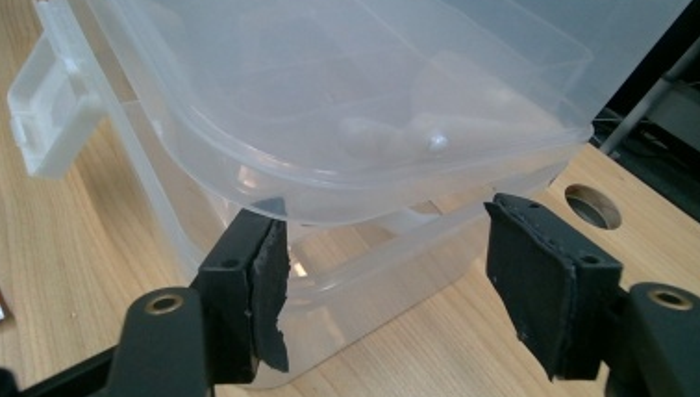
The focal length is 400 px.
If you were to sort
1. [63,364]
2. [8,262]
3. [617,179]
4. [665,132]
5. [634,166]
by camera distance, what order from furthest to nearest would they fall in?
[634,166] → [665,132] → [617,179] → [8,262] → [63,364]

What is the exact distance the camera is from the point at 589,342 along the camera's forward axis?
0.232ft

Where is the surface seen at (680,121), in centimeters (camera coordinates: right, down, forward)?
(110.8, -25.8, 132.2)

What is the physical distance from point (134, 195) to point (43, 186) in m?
0.049

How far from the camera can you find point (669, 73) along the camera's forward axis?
1.265m

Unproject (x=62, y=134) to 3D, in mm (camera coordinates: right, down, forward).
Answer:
(-118, -26, 166)

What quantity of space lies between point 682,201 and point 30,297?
195.5 cm

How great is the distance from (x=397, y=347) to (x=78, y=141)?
0.178 metres

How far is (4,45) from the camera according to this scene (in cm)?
30.7

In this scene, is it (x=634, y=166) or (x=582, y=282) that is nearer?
(x=582, y=282)

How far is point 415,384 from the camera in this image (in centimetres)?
20.0

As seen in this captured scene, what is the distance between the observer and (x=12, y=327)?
0.181m

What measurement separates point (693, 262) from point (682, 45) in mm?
1734

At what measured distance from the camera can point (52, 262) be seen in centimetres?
20.4

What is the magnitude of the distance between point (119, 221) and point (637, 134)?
6.842ft

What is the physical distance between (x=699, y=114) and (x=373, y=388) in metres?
1.598

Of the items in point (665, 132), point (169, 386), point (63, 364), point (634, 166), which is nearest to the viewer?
point (169, 386)

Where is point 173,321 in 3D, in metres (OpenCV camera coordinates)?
(-0.027, 0.019, 0.061)

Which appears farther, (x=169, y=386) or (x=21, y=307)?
(x=21, y=307)

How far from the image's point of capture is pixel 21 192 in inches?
8.94

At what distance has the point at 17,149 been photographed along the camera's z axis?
245 millimetres

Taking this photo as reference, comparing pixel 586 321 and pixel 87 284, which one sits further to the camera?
pixel 87 284

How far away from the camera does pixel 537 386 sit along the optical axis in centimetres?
21.2
